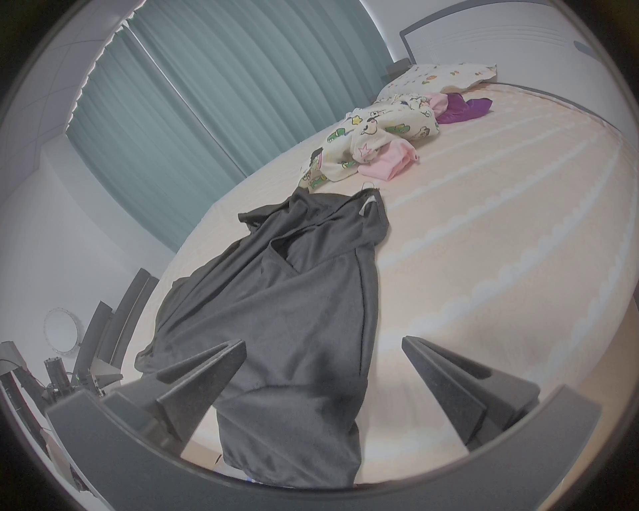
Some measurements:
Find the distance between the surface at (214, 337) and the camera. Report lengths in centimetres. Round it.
21 cm
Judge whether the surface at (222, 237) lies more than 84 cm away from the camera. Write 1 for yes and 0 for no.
0
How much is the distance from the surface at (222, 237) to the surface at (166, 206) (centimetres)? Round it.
191 cm
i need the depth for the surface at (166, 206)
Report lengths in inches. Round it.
62 in
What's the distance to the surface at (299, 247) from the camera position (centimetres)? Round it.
24 cm
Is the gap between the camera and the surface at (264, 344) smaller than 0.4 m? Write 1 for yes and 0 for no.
1
